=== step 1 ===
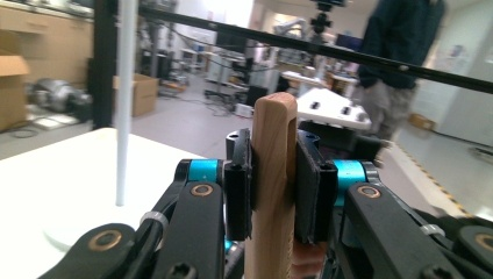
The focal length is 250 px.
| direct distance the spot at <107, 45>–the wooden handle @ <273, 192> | 147.1 centimeters |
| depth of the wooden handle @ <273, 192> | 9.2 centimeters |
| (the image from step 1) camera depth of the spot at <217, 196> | 6.8 centimeters |
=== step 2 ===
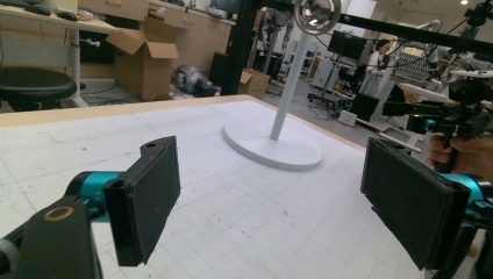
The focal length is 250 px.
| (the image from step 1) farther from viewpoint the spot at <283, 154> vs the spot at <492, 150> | the spot at <492, 150> |
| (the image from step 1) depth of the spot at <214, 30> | 112.4 centimeters |
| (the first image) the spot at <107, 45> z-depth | 127.4 centimeters |
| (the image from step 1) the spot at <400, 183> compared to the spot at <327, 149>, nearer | the spot at <327, 149> |
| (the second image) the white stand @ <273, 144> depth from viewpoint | 49.4 centimeters |
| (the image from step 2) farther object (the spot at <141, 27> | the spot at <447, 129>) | the spot at <141, 27> |
